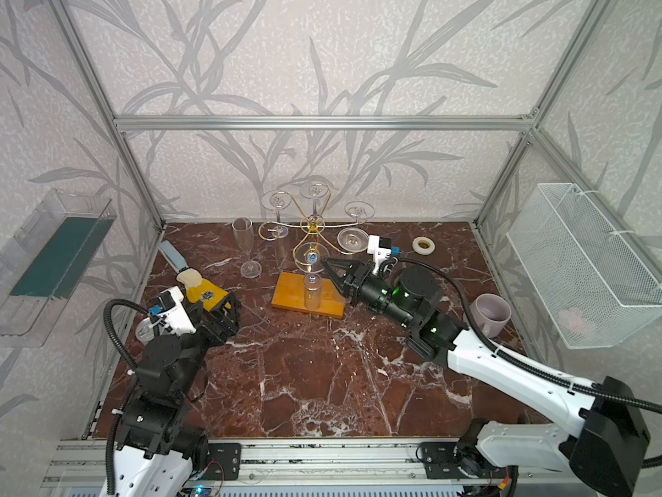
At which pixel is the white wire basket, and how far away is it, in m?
(598, 286), 0.636 m
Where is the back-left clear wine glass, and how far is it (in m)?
(275, 202), 0.796 m
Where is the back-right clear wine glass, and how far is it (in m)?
(359, 211), 0.800 m
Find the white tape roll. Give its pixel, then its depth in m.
(422, 245), 1.162 m
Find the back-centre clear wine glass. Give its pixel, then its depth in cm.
(311, 190), 83.0 cm
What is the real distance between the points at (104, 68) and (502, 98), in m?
1.065
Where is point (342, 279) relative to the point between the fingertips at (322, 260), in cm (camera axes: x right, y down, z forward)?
3.6, 3.4, -4.8
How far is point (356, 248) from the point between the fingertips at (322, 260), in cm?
8.8
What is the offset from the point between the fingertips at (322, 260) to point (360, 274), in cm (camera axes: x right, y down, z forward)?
6.5, 2.3, -7.5
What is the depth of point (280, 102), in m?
0.944
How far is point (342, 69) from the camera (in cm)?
87.9
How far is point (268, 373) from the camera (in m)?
0.883
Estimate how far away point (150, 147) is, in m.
1.043
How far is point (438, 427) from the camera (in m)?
0.805
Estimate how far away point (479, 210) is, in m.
1.248
